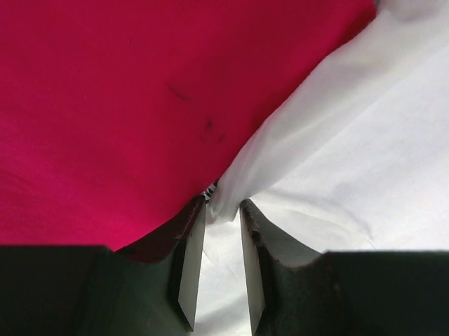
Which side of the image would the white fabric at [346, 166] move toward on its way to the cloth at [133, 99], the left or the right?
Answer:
left
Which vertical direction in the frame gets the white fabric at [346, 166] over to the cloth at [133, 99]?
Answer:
up
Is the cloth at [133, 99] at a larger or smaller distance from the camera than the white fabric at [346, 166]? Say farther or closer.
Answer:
closer
